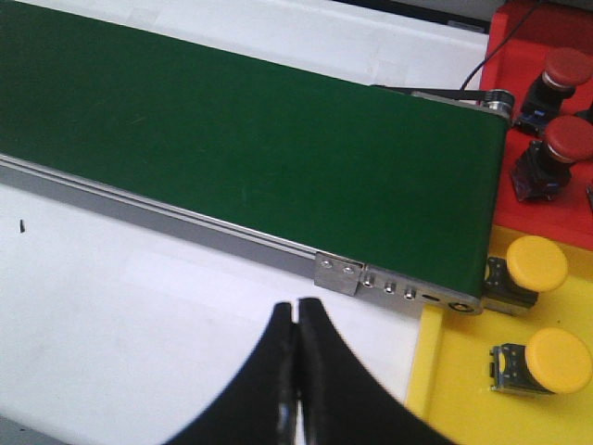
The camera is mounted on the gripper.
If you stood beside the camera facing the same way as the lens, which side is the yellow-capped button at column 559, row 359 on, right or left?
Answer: right
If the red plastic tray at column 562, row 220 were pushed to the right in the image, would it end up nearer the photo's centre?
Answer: no
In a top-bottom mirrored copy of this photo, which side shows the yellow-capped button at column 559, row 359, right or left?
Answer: right
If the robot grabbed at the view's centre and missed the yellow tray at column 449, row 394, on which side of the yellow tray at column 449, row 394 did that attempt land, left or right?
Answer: left
